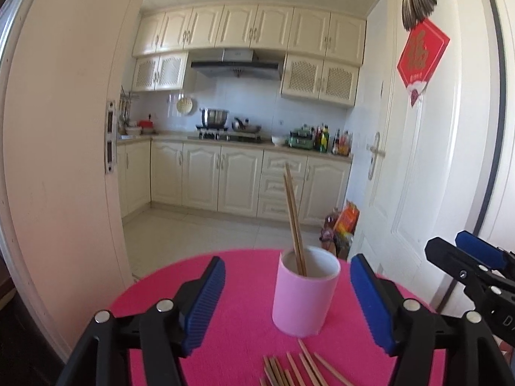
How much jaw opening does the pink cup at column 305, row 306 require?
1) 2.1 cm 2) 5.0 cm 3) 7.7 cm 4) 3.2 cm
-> 3
